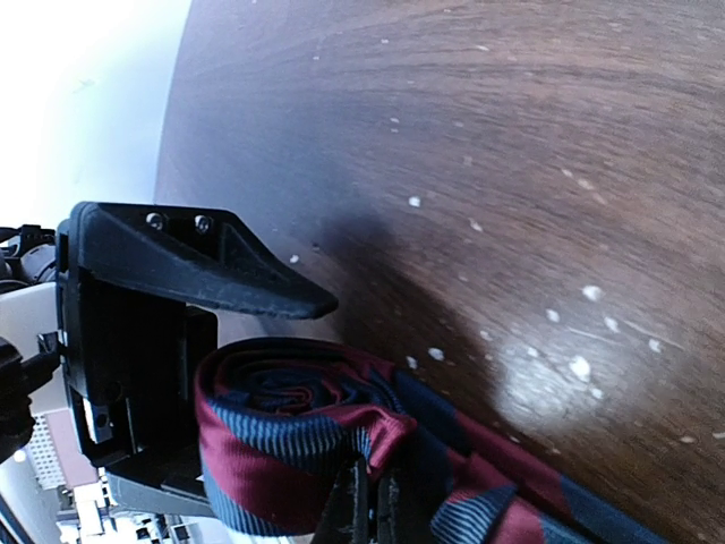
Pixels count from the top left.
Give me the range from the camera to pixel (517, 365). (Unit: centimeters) 8.1 cm
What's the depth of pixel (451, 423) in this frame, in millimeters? 90 mm
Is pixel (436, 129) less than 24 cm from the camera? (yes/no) yes
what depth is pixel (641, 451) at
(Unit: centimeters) 5.6 cm
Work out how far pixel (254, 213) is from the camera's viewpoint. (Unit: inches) 7.7 in
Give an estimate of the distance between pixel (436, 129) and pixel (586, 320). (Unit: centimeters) 6.1 cm
